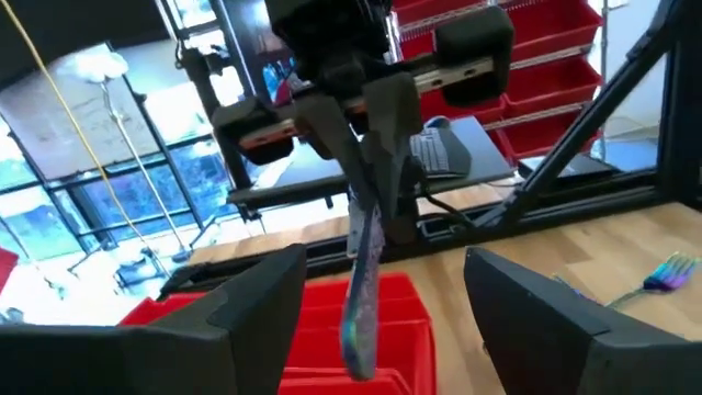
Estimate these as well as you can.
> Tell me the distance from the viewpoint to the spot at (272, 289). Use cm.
7.4
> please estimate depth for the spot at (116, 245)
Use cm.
343.0
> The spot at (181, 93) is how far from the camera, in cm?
289.0
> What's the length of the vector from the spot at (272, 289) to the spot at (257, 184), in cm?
105.8
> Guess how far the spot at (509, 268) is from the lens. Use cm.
8.6
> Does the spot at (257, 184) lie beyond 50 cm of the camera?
Yes.
